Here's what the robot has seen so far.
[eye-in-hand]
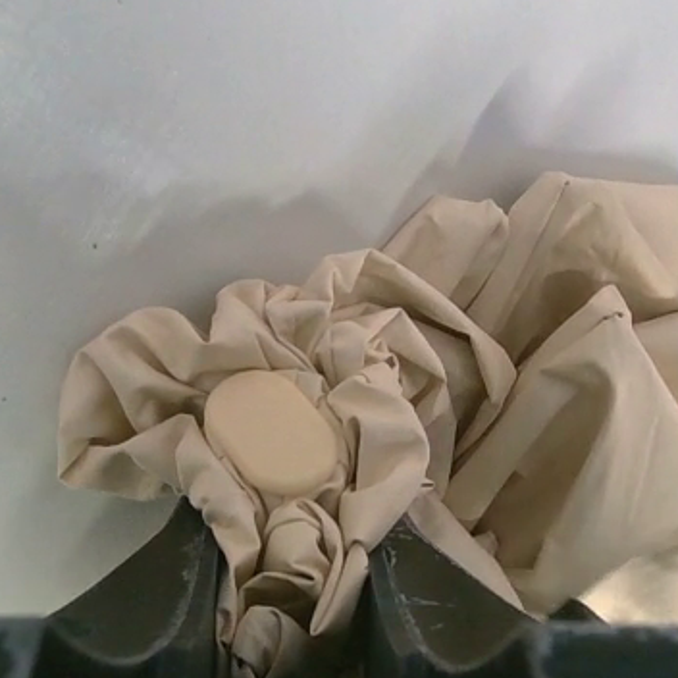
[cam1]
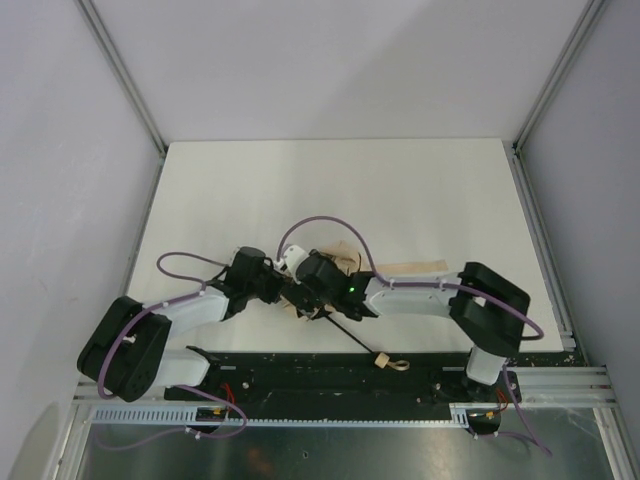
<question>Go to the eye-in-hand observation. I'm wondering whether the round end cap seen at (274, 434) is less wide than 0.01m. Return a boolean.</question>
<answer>False</answer>
